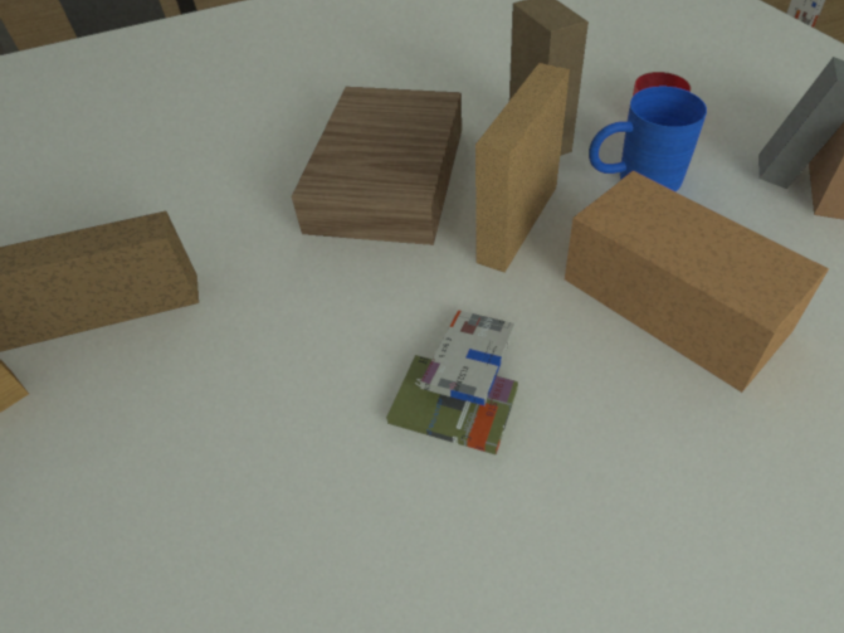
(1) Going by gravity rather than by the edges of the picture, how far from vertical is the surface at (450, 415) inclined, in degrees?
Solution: 90 degrees
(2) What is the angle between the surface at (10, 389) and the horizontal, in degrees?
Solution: 90 degrees
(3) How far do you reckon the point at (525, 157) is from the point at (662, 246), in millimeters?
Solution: 130 mm
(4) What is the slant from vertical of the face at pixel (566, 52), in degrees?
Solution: 0 degrees
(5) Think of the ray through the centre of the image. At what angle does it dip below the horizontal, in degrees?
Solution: 50 degrees
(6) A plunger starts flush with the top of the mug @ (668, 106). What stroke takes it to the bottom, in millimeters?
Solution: 75 mm
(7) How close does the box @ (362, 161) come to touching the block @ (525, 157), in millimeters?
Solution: 46 mm
